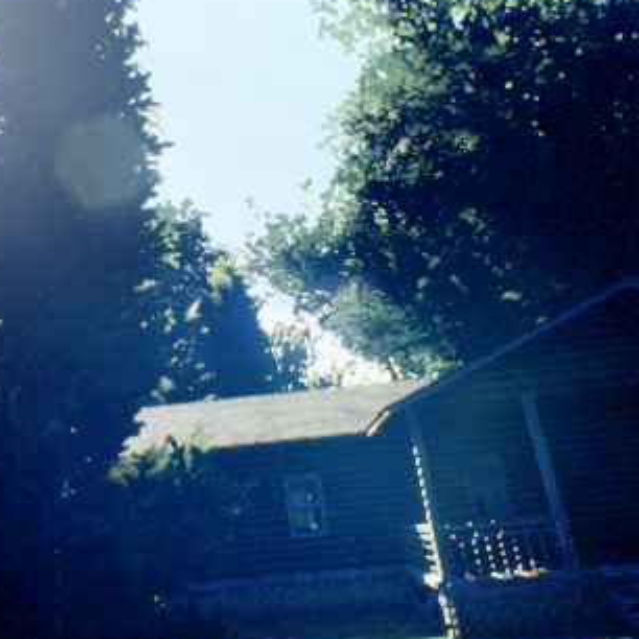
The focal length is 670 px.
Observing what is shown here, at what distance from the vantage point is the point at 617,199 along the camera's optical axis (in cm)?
3456

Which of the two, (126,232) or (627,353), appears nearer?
(126,232)

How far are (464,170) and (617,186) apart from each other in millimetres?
9321

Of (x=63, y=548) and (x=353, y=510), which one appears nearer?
(x=63, y=548)

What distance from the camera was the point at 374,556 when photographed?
1966 cm

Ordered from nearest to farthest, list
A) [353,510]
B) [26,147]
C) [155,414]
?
[26,147], [353,510], [155,414]

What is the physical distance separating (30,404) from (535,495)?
52.5 ft

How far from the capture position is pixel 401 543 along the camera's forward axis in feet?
64.9

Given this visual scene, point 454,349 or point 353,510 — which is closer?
point 353,510

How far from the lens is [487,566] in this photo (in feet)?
58.7

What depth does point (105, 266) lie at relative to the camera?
8.34 meters

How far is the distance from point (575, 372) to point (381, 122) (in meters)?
16.2

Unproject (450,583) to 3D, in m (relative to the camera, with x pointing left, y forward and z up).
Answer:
(-2.42, 14.73, -5.11)

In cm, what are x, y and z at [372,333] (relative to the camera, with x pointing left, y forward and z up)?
(-287, 4145, -54)

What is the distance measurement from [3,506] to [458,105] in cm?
2708

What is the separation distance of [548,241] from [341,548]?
17932 mm

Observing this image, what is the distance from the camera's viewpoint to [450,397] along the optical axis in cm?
1580

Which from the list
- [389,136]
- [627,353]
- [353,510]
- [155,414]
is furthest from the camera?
[389,136]

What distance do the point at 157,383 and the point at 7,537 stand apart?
3353mm

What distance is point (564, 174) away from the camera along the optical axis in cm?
3331

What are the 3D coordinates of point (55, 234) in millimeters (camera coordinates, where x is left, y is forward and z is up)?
(3310, 7872, 1064)

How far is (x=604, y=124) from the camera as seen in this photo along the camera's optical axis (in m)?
31.8

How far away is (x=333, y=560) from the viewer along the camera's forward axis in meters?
19.6
